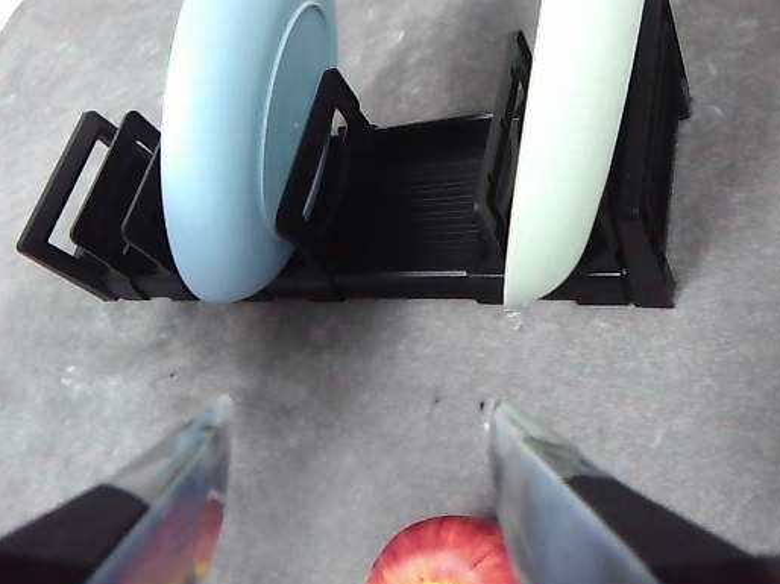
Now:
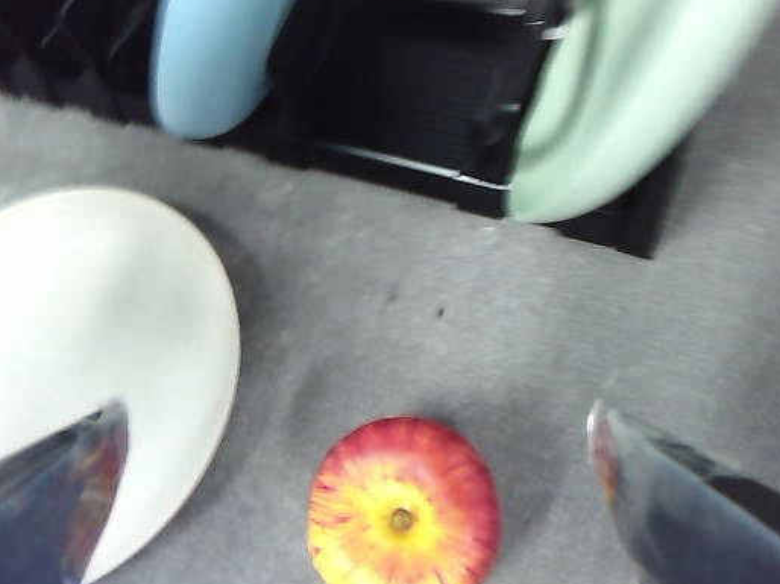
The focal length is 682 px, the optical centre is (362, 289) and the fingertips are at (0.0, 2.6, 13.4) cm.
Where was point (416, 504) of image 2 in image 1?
out of view
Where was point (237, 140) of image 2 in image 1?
[282, 289]
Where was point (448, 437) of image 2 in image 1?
[475, 528]
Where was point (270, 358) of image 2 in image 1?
[340, 483]
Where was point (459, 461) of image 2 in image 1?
[485, 551]
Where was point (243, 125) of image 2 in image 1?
[280, 275]
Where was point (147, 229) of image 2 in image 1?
[224, 385]
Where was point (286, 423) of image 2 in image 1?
[361, 544]
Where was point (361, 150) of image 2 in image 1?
[382, 273]
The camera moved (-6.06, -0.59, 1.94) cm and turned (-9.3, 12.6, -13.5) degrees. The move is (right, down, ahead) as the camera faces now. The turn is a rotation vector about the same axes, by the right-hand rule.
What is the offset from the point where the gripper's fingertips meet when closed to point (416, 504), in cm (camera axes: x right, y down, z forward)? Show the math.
In image 1: out of view, so can't triangulate
Depth by eye ≈ 23.1 cm
Right of the camera = (x - centre x) × depth / focal length = (416 - 362) × 23.1 / 682 = 1.8 cm
Down from the camera = (y - centre y) × depth / focal length = (504 - 289) × 23.1 / 682 = 7.3 cm
From the fingertips = (right, down, depth) - fingertips = (1.8, 7.3, 23.1) - (0.0, 2.6, 13.4) = (1.8, 4.7, 9.7) cm
Between the fingers? no
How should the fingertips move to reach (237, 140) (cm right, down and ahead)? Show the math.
In image 1: (282, 289)
Lens distortion: small
Corrected for the turn = (282, 289) rotated by (9.3, -12.6, 13.5) degrees = (138, 136)
Shift in x = 138 - 237 = -99 px
Pixels from centre = 138 - 362 = -224 px
Depth = (focal length × move right - pixels from centre × move ahead) / shift = (682 × (-6.06) - (-224) × 1.94) / (-99) = (-4132.92 - (-434.56)) / (-99) = -3698.36 / (-99) = 37.4 cm
Right of the camera = (x - centre x) × depth / focal length = (237 - 362) × 37.4 / 682 = -6.9 cm
Down from the camera = (y - centre y) × depth / focal length = (140 - 289) × 37.4 / 682 = -8.2 cm
From the fingertips = (right, down, depth) - fingertips = (-6.9, -8.2, 37.4) - (0.0, 2.6, 13.4) = (-6.9, -10.8, 24.0) cm
Between the fingers? no
